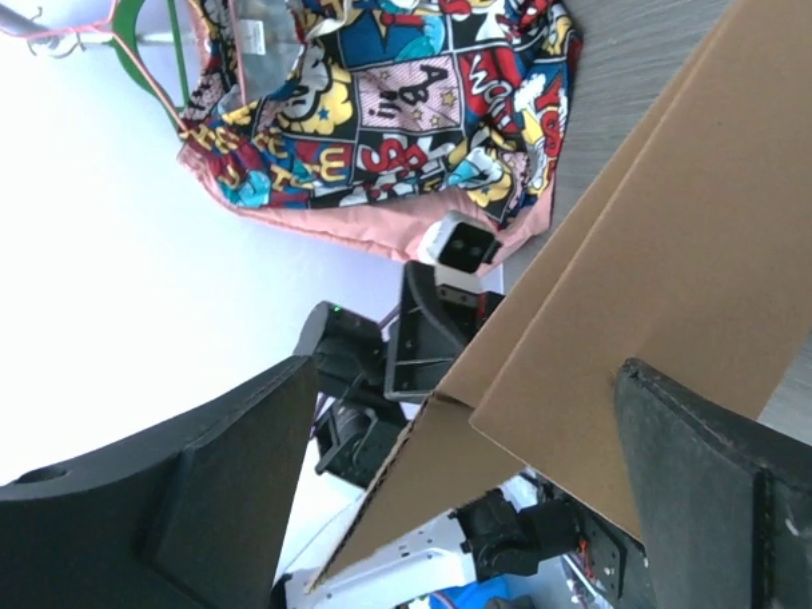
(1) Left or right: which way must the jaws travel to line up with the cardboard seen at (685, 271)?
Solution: Right, no doubt.
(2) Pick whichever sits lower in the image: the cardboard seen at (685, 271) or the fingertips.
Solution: The fingertips are lower in the image.
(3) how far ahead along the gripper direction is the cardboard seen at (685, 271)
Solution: The cardboard seen at (685, 271) is 0.020 m ahead.
